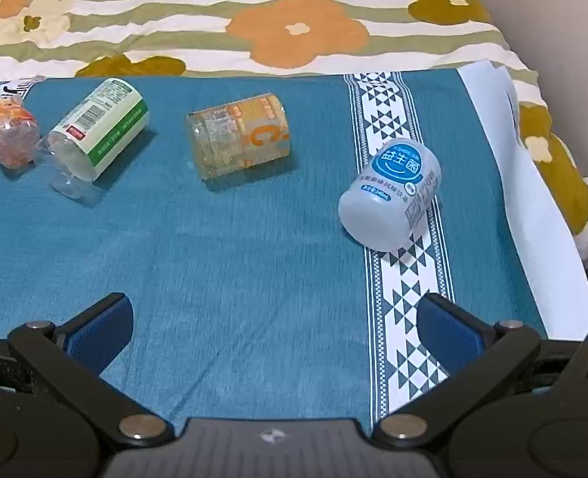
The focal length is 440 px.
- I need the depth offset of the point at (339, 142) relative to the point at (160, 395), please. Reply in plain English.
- From the camera, the point at (339, 142) is more distant than the point at (160, 395) by 13.7 centimeters.
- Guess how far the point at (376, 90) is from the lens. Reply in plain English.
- The picture puts the point at (376, 90) at a depth of 46.7 centimeters.
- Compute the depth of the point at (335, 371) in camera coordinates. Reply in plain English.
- Looking through the camera, the point at (335, 371) is about 30.2 centimeters away.
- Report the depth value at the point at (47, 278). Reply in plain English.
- The point at (47, 278) has a depth from the camera of 33.0 centimeters.
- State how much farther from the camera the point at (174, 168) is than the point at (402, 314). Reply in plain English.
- The depth of the point at (174, 168) minus the depth of the point at (402, 314) comes out to 7.1 centimeters.
